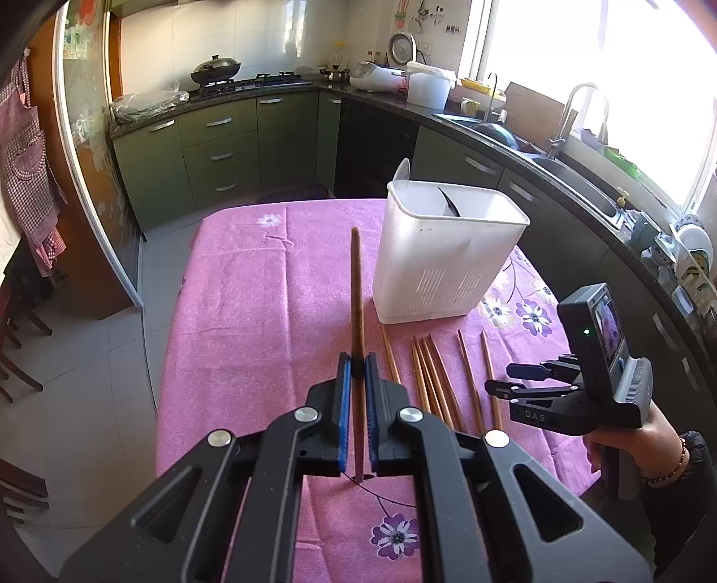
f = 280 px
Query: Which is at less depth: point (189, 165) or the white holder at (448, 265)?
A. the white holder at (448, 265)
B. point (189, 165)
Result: A.
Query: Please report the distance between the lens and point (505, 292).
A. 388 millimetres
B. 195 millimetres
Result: A.
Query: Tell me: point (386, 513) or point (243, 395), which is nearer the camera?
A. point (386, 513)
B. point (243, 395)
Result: A.
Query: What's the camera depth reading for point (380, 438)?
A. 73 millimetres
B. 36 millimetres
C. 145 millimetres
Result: A.
